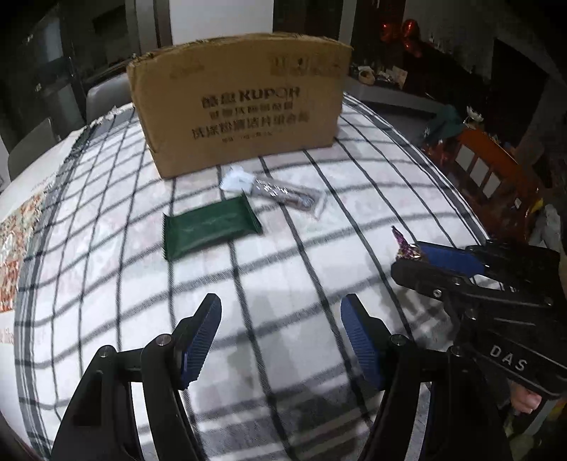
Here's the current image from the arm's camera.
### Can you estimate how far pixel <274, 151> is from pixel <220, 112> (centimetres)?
9.0cm

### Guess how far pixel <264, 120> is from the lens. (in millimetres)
216mm

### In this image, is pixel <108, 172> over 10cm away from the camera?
Yes

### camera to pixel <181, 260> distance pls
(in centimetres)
18.1cm

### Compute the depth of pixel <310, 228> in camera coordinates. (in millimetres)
206mm

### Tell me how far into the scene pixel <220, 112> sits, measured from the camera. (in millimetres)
190mm

